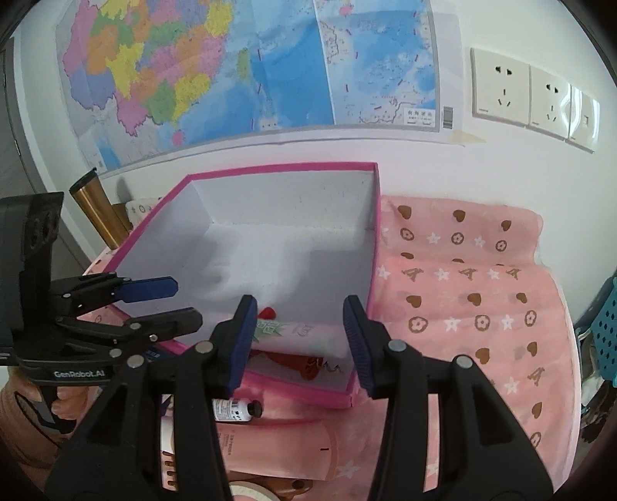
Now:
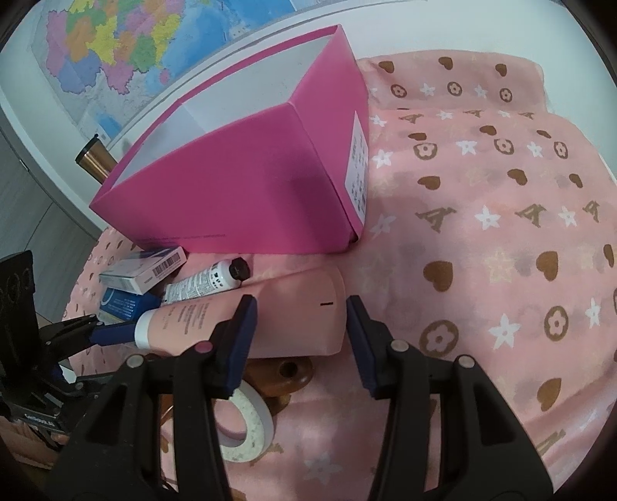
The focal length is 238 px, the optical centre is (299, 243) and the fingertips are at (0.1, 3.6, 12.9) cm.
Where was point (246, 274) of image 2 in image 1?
[260, 412]
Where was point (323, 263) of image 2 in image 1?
[323, 416]
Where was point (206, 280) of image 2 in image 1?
[226, 413]
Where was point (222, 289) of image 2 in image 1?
[241, 420]
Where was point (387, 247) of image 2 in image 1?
[371, 412]
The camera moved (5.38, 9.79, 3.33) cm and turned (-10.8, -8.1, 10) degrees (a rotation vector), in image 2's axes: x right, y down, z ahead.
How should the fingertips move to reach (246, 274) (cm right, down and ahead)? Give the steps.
In image 1: (260, 412)
Lens distortion: too large to triangulate
Depth by eye ≈ 17.2 cm
Right of the camera = (x − centre x) × depth ÷ focal length = (246 − 299) × 17.2 ÷ 238 = -3.8 cm
Down from the camera = (y − centre y) × depth ÷ focal length = (274 − 243) × 17.2 ÷ 238 = 2.2 cm
Offset = (right, down, depth) − fingertips = (-3.8, 2.2, 17.2) − (0.1, 3.6, 12.9) = (-3.9, -1.4, 4.3) cm
Would the fingertips close on that exact spot? no
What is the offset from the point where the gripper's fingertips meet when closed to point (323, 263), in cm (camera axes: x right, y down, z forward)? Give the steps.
In image 1: (323, 416)
Lens distortion: too large to triangulate
Depth by eye ≈ 15.7 cm
Right of the camera = (x − centre x) × depth ÷ focal length = (323 − 299) × 15.7 ÷ 238 = 1.6 cm
Down from the camera = (y − centre y) × depth ÷ focal length = (263 − 243) × 15.7 ÷ 238 = 1.3 cm
Offset = (right, down, depth) − fingertips = (1.6, 1.3, 15.7) − (0.1, 3.6, 12.9) = (1.5, -2.3, 2.8) cm
Would the fingertips close on that exact spot? no
